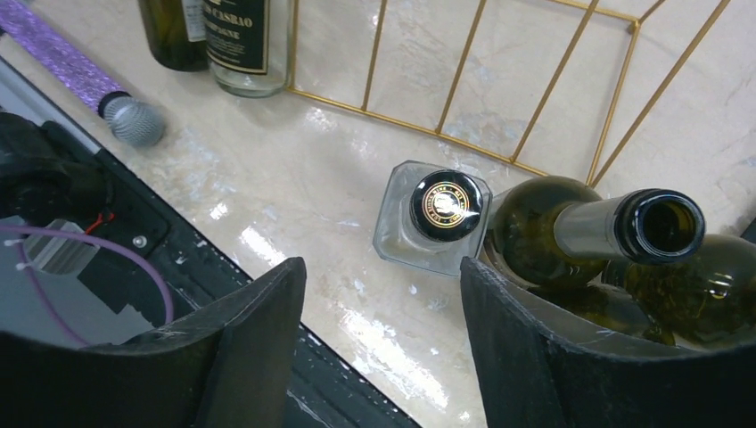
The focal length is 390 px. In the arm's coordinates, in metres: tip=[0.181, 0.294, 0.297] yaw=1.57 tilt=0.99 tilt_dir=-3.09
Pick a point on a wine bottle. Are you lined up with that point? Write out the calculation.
Wine bottle: pixel (560, 231)
Going straight down, the gripper lands at: (400, 287)
Error right in the picture ≈ 0.088 m
Error up in the picture ≈ 0.028 m
Picture right, in the arm's axes = (cos(yaw), sin(yaw)) = (cos(1.57), sin(1.57)) = (0.001, 1.000)
Picture up, in the arm's axes = (-sin(yaw), cos(yaw)) = (-1.000, 0.001)
Move = error right · picture right + error up · picture up = 0.088 · (0.001, 1.000) + 0.028 · (-1.000, 0.001) = (-0.028, 0.088) m
Target = tip + move = (0.181, 0.294) + (-0.028, 0.088) = (0.153, 0.382) m
Length of the move = √((-0.028)² + 0.088²) = 0.092 m
Lined up (within 0.02 m)? 0.092 ≥ 0.02, so no
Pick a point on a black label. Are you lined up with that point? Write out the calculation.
Black label: pixel (234, 17)
Going straight down, the gripper lands at: (400, 287)
Error right in the picture ≈ -0.141 m
Error up in the picture ≈ 0.234 m
Picture right, in the arm's axes = (cos(yaw), sin(yaw)) = (cos(1.57), sin(1.57)) = (0.001, 1.000)
Picture up, in the arm's axes = (-sin(yaw), cos(yaw)) = (-1.000, 0.001)
Move = error right · picture right + error up · picture up = -0.141 · (0.001, 1.000) + 0.234 · (-1.000, 0.001) = (-0.234, -0.141) m
Target = tip + move = (0.181, 0.294) + (-0.234, -0.141) = (-0.053, 0.153) m
Length of the move = √((-0.234)² + (-0.141)²) = 0.273 m
Lined up (within 0.02 m)? 0.273 ≥ 0.02, so no
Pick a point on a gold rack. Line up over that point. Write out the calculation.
Gold rack: pixel (400, 122)
Going straight down, the gripper lands at: (400, 287)
Error right in the picture ≈ 0.002 m
Error up in the picture ≈ 0.180 m
Picture right, in the arm's axes = (cos(yaw), sin(yaw)) = (cos(1.57), sin(1.57)) = (0.001, 1.000)
Picture up, in the arm's axes = (-sin(yaw), cos(yaw)) = (-1.000, 0.001)
Move = error right · picture right + error up · picture up = 0.002 · (0.001, 1.000) + 0.180 · (-1.000, 0.001) = (-0.180, 0.002) m
Target = tip + move = (0.181, 0.294) + (-0.180, 0.002) = (0.001, 0.296) m
Length of the move = √((-0.180)² + 0.002²) = 0.180 m
Lined up before the move (within 0.02 m)? 0.180 ≥ 0.02, so no
